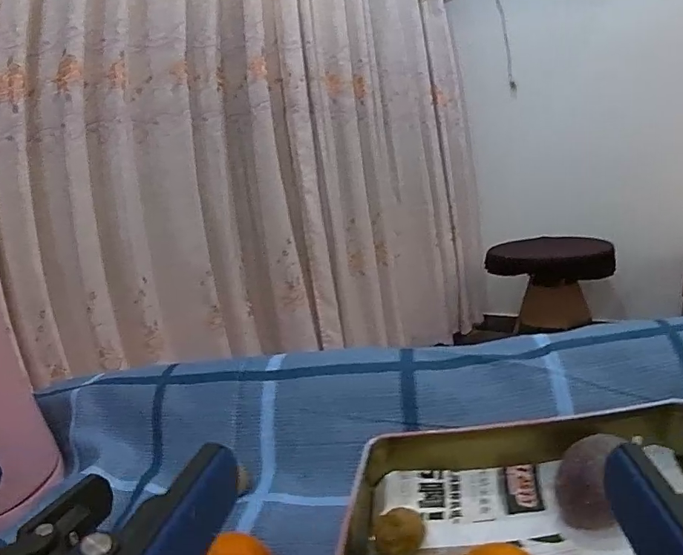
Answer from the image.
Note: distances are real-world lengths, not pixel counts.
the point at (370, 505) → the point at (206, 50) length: 1.4 metres
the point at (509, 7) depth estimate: 2.1 metres
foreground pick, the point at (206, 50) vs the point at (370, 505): the point at (370, 505)
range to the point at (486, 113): 2.4 metres
